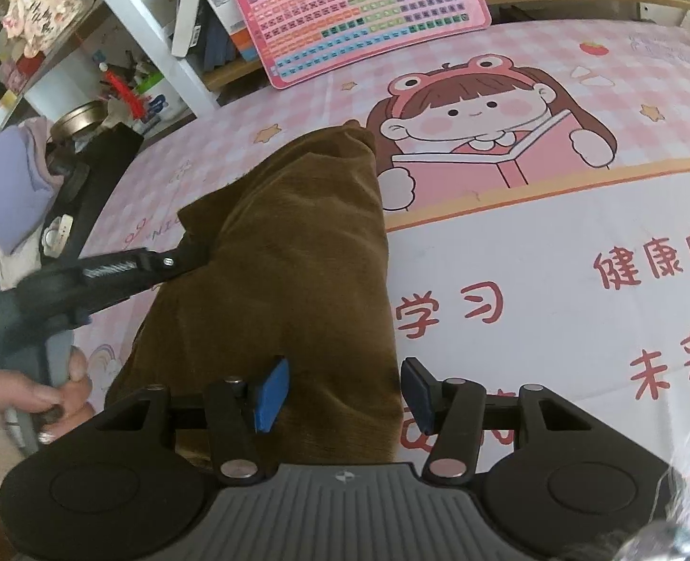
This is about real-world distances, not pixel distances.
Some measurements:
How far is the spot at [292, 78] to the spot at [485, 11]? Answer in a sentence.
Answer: Between the spot at [292, 78] and the spot at [485, 11], the distance is 0.280 m.
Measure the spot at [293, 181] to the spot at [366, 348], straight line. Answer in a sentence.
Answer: The segment joining the spot at [293, 181] and the spot at [366, 348] has a length of 0.103 m.
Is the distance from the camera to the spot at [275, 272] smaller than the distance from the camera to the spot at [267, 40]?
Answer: Yes
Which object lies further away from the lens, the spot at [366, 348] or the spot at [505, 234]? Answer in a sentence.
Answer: Out of the spot at [366, 348] and the spot at [505, 234], the one further from the camera is the spot at [505, 234].
